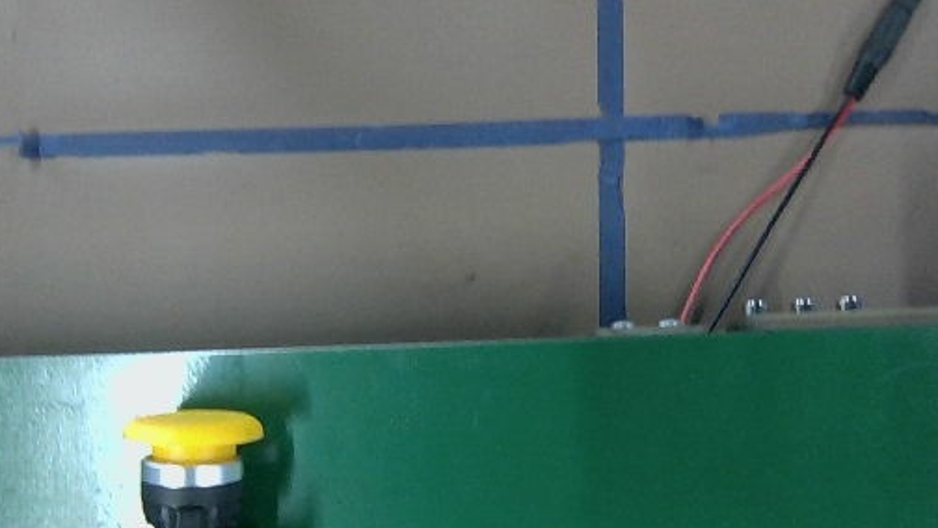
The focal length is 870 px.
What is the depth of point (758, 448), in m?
0.265
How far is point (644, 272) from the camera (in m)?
0.337
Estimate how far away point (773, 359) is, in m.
0.264
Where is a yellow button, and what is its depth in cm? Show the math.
Position in the image: (187, 435)
Endpoints: (129, 436), (261, 436)
Size in pixels = 261 - 129 = 132 px
Real size ~ 3.9 cm
Distance = focal length * real size / size in pixels = 870 * 3.9 / 132 = 25.7 cm
